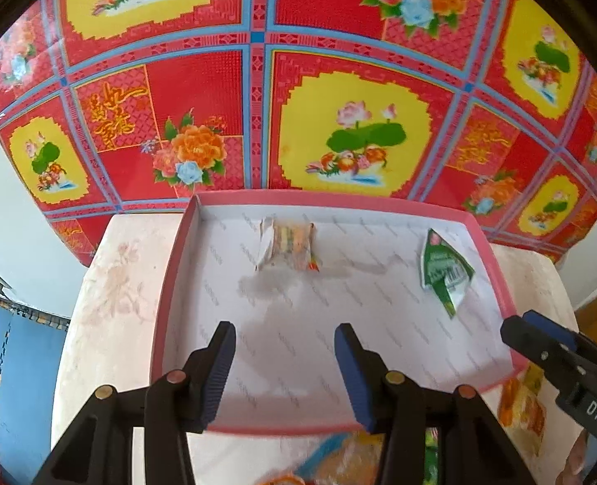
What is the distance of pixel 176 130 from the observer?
0.16 m

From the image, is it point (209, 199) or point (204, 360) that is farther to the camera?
point (209, 199)

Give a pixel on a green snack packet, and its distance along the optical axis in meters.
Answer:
[444, 270], 0.181 meters

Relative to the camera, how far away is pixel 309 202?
214 millimetres

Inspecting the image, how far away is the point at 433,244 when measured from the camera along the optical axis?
0.650 feet

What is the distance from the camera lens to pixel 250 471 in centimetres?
10.3

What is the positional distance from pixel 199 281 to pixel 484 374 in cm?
25.5

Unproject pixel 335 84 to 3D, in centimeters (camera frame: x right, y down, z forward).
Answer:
(2.5, -10.3, 14.0)

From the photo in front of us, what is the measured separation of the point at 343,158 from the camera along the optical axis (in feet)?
0.61

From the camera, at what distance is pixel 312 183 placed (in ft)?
0.68

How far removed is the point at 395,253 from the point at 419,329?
7.3cm

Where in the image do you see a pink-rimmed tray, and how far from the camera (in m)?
(178, 270), 0.162 m

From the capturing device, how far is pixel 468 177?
194mm

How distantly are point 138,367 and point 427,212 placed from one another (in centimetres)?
28.1

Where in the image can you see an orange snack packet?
(520, 407)

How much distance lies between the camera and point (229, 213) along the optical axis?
0.21 metres

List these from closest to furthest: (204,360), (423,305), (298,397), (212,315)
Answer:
(204,360) → (298,397) → (212,315) → (423,305)

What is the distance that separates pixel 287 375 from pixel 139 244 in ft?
0.54

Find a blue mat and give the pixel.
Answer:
(13, 353)

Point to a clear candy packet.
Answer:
[290, 246]

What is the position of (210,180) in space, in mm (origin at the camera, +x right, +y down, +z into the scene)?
(-73, -53, 199)

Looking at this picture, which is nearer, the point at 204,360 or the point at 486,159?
the point at 204,360
